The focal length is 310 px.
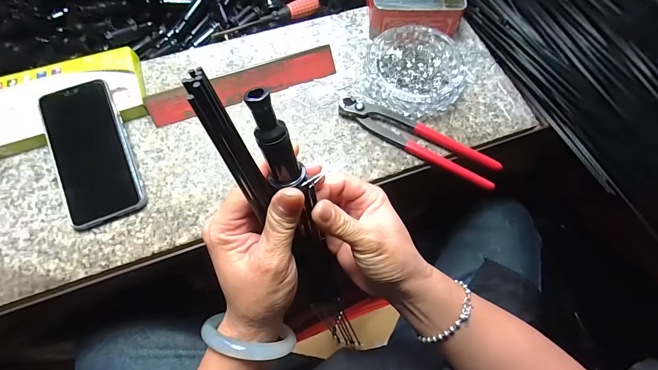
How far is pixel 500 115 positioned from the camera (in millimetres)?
391

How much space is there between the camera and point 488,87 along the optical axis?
40.8 cm

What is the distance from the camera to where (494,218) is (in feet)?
1.585

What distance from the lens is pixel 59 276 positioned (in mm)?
309

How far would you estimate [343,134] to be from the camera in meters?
0.377

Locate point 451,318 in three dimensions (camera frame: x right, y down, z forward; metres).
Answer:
(0.100, 0.110, 0.255)

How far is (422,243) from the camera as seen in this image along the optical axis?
55.7 cm

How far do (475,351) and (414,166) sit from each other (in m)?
0.193

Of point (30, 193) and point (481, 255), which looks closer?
point (30, 193)

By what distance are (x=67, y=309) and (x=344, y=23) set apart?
75.4 cm

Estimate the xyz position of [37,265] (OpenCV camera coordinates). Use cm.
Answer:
(-29.2, 8.1, 31.2)

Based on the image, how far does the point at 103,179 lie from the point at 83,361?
254 millimetres

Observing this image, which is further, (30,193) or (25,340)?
(25,340)

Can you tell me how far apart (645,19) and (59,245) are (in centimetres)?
78.5

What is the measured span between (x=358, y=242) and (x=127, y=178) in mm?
261

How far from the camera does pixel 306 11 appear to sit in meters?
0.450

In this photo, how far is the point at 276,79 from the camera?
392 millimetres

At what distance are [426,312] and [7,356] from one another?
2.414ft

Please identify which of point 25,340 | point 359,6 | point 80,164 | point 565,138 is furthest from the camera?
point 25,340

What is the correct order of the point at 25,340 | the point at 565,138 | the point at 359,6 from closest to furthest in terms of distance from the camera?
the point at 565,138, the point at 359,6, the point at 25,340

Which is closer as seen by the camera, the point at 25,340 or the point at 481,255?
the point at 481,255

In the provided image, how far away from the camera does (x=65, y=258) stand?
0.316m

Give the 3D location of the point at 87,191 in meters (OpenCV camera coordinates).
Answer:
(-0.254, 0.007, 0.327)
